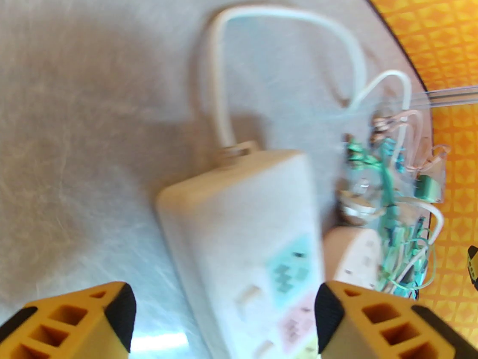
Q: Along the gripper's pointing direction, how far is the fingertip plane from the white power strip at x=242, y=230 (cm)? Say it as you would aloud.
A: Three centimetres.
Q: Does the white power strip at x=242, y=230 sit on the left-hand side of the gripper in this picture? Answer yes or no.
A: No.
